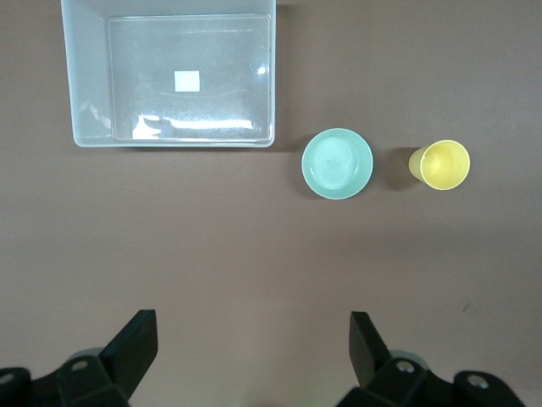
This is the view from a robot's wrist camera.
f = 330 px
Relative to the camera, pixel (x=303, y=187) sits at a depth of 60.9 cm.
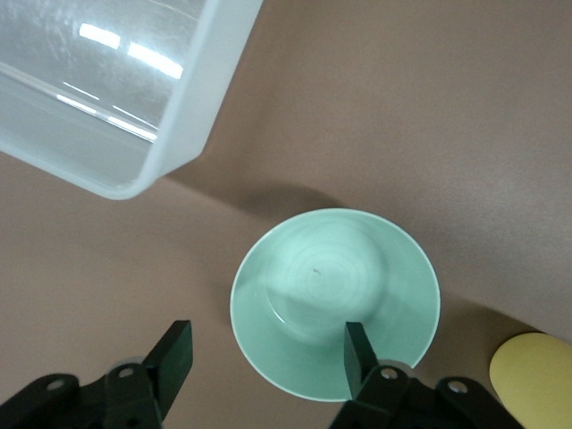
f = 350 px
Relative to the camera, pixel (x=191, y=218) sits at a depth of 23.3 cm.
